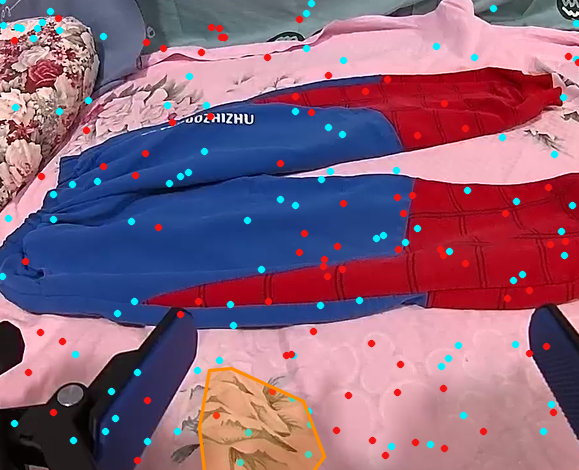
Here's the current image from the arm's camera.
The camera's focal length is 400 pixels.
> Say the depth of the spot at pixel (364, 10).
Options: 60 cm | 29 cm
60 cm
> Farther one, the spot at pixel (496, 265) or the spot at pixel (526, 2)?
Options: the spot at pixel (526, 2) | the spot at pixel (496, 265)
the spot at pixel (526, 2)
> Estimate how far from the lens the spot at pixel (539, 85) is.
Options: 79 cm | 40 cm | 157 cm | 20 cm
40 cm
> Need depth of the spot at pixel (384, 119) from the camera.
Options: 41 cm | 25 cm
41 cm
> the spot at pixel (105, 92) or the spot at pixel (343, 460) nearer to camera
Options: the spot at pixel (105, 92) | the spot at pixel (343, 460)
the spot at pixel (343, 460)
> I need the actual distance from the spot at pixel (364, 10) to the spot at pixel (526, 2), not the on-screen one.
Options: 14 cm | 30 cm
30 cm
